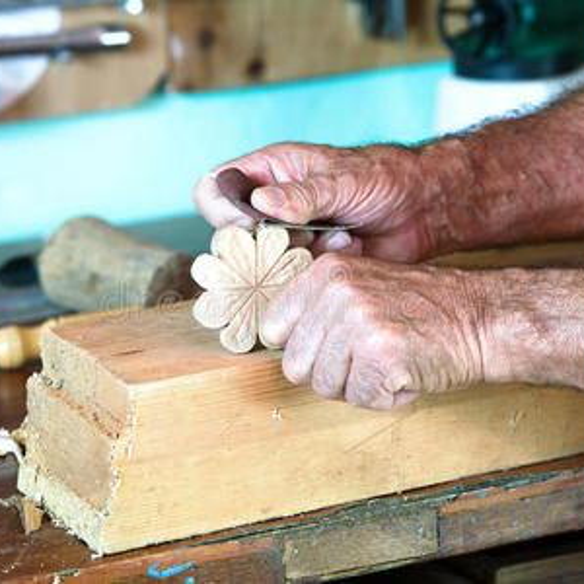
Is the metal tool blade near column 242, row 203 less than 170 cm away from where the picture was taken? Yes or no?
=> yes
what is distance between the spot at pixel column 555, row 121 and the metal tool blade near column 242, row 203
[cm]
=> Just about 28.3 cm.
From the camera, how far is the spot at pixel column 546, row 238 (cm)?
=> Roughly 108.4 cm.
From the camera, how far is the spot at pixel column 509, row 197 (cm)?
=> Roughly 107.9 cm from the viewpoint.
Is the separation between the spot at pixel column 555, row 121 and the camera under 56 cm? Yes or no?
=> no
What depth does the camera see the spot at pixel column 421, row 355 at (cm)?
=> Close to 87.2 cm.
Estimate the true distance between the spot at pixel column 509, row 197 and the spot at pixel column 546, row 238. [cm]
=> 3.3 cm or so.
